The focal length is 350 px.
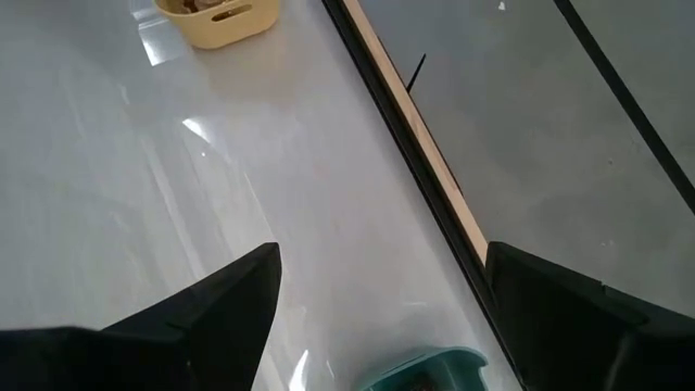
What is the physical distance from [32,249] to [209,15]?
12.43 inches

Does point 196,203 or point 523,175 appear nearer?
point 196,203

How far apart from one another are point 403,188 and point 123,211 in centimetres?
32.2

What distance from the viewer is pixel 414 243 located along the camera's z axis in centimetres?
41.5

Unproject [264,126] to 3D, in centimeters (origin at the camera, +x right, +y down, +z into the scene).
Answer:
(-10.8, -8.5, 43.2)

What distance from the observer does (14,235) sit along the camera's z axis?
0.38 meters

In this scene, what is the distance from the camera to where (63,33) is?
1.434ft

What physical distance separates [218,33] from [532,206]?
1.29 meters

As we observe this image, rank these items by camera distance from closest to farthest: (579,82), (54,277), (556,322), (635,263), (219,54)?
(556,322)
(54,277)
(219,54)
(635,263)
(579,82)

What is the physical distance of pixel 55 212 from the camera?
1.272 feet

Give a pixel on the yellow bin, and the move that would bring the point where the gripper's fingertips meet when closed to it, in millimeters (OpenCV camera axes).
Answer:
[217,16], offset (-163, -220, 285)

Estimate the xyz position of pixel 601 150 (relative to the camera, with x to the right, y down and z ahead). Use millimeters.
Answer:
(1016, -188, 1437)

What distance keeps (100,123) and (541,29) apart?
68.20 inches

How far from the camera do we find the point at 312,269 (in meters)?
0.40

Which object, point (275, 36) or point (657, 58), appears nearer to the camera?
point (275, 36)

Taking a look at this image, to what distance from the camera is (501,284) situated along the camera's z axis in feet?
0.32

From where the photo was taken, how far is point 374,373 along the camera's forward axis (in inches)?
14.96

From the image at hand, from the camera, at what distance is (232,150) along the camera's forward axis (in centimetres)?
42.2
